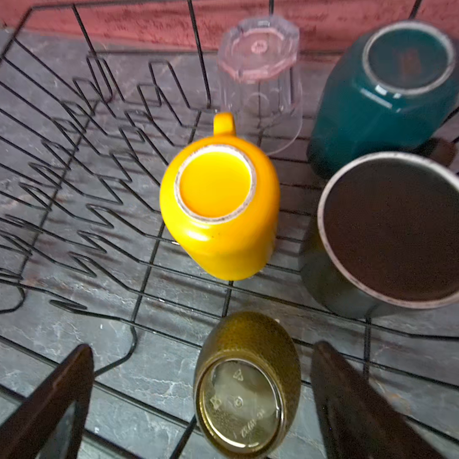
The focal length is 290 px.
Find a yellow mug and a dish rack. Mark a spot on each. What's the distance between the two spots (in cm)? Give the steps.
Yellow mug: pixel (221, 181), depth ≈ 17.8 cm
Dish rack: pixel (29, 259), depth ≈ 34.1 cm
Gap across the image ≈ 22.9 cm
Depth gap = 34.1 − 17.8 = 16.3 cm
Total distance = √(gap across the image² + depth gap²) = √(22.9² + 16.3²) = 28.1 cm
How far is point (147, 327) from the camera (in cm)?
27.8
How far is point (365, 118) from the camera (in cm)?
17.6
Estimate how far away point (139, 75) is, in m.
0.421
